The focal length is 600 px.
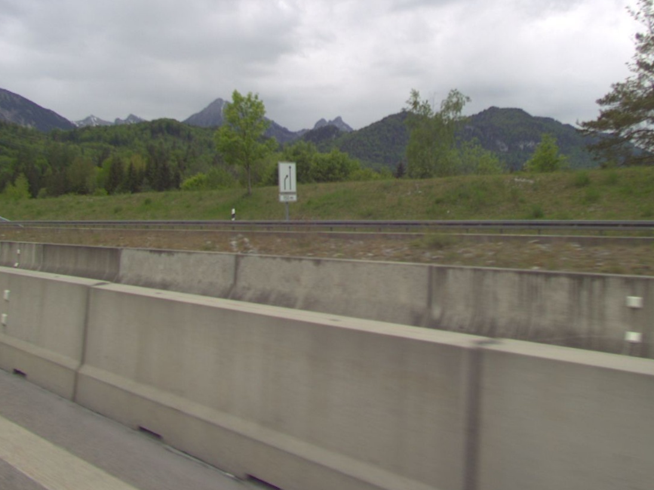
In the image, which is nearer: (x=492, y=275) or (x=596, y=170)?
(x=492, y=275)

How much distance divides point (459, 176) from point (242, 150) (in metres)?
14.3

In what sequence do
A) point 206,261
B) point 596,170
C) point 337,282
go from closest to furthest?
point 337,282 < point 206,261 < point 596,170

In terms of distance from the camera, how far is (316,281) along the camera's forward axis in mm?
8112

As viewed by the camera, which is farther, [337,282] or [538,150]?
[538,150]

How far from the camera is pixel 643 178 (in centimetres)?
2485

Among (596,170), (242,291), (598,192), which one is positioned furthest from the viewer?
(596,170)

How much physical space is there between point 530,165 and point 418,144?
7377 mm

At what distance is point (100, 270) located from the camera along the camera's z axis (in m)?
12.1

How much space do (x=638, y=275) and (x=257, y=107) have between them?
1450 inches

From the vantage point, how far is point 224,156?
38781 mm

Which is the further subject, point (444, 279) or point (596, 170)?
point (596, 170)

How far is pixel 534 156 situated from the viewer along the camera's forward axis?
3203cm

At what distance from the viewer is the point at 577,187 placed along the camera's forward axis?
26286mm

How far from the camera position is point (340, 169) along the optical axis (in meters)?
42.4

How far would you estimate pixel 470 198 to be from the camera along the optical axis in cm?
2828

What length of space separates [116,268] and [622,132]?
26.8 metres

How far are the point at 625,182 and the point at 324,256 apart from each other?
20.9 meters

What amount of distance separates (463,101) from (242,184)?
20.8 meters

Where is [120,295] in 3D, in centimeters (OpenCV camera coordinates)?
(-379, 90, 1112)

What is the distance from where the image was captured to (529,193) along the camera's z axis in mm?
27193

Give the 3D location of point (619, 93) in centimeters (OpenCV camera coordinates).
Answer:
(1563, -786, 3110)

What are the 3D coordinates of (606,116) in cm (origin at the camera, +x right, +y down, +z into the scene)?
(1498, -668, 3134)
